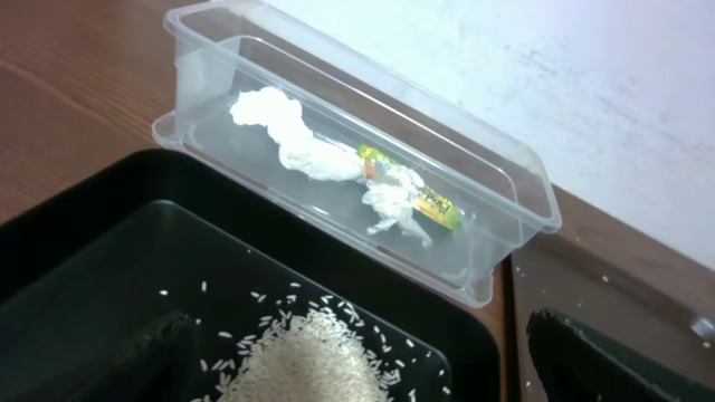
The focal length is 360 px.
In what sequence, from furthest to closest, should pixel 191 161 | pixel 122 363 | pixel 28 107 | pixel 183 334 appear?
pixel 28 107 > pixel 191 161 > pixel 183 334 > pixel 122 363

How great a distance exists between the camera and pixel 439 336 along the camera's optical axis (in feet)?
0.85

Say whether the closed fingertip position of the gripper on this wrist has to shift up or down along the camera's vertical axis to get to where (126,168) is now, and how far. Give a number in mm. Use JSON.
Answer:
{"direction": "up", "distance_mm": 55}

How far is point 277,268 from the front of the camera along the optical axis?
262 mm

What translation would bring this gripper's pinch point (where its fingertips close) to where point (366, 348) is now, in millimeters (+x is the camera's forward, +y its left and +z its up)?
(150, -5, -66)

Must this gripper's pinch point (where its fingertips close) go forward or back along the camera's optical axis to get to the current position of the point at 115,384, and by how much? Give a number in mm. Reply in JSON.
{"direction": "back", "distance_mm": 25}

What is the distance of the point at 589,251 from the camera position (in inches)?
18.73

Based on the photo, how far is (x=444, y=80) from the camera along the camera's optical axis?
21.84 inches

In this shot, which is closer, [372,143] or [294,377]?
[294,377]

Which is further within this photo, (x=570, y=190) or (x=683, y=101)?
(x=570, y=190)

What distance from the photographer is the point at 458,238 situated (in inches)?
11.51

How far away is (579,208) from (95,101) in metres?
0.64

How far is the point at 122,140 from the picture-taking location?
294mm

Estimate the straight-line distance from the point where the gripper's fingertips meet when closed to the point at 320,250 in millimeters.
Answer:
162

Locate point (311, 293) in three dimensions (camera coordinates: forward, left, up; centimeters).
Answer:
(25.9, 3.5, -6.5)

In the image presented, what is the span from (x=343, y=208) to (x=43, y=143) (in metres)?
0.23

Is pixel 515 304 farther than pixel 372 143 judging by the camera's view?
Yes

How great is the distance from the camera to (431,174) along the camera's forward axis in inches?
10.01

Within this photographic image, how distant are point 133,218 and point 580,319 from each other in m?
0.41

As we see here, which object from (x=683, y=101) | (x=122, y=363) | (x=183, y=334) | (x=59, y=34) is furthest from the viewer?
(x=683, y=101)

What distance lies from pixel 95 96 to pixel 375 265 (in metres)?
0.29

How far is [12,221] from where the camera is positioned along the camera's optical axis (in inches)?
6.83

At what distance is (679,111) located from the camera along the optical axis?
0.50m

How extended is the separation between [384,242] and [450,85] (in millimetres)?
345

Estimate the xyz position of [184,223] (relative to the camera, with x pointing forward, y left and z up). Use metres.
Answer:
(0.257, 0.125, -0.016)

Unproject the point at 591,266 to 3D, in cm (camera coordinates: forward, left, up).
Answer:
(44.3, -28.5, -7.9)

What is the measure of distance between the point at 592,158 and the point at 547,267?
258 millimetres
